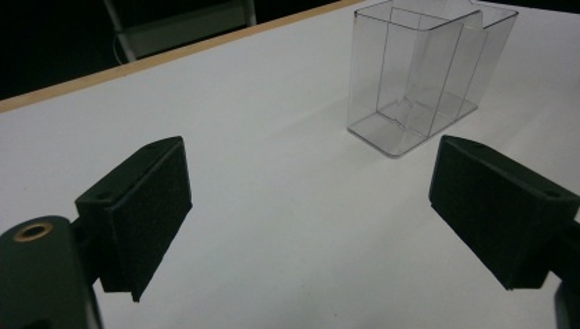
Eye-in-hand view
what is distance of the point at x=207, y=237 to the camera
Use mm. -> Approximately 199 mm.
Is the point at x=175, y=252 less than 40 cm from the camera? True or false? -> true
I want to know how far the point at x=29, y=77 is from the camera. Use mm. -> Roughly 1511 mm.
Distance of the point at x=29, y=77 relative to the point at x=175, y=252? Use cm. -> 189.4 cm or so.
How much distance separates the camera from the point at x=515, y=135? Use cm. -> I'd estimate 25.7 cm.
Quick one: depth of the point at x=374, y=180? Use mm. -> Roughly 229 mm from the viewpoint.
